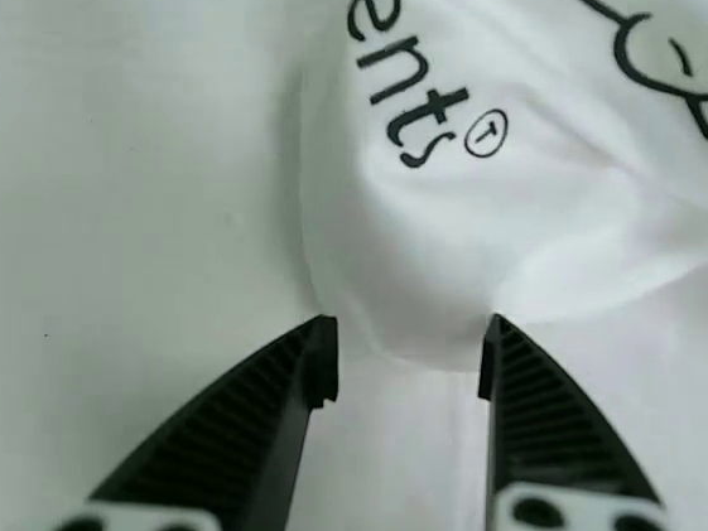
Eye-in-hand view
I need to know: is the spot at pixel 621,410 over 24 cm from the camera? No.
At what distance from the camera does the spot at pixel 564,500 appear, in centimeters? 7.8 cm, roughly.
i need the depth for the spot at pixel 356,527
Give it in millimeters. The depth is 199 mm.
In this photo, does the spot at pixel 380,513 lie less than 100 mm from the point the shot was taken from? No.
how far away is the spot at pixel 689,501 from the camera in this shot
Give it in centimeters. Roughly 17.1 cm from the viewpoint.
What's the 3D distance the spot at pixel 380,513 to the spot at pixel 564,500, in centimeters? About 13.1 cm, straight-line.
